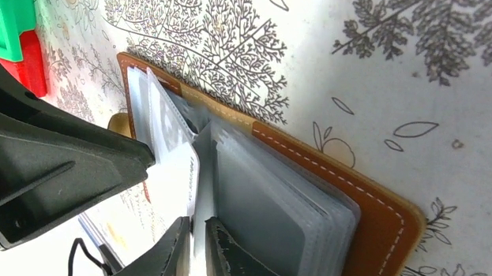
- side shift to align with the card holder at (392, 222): 4.9cm to the right.
